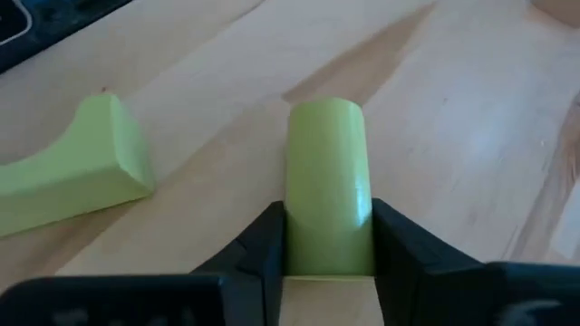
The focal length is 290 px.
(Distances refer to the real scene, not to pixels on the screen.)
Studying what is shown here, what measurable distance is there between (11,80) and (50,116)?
30mm

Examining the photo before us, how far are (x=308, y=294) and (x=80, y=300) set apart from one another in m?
0.081

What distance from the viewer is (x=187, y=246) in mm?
109

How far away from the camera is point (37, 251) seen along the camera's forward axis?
0.343 ft

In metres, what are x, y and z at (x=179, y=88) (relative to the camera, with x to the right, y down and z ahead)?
(-0.055, -0.036, 0.138)

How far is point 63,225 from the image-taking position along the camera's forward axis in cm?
10.9

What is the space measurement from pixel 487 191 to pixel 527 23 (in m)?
0.121

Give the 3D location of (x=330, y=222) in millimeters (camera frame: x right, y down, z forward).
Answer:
(10, 17, 88)

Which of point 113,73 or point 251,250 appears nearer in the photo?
point 251,250

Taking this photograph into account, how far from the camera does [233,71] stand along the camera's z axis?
14.4 centimetres

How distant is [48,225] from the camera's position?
109 mm

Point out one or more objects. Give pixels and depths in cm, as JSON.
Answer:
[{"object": "green arch", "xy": [67, 172], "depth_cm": 8.7}, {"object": "light green cylinder", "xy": [328, 181], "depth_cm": 9.3}]

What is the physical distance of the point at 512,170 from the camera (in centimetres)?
13.1

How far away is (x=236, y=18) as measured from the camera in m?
0.160

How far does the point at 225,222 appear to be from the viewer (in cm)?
11.4

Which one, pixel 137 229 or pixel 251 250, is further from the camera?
pixel 137 229

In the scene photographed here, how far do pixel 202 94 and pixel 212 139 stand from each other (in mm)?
25

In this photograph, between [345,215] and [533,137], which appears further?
[533,137]
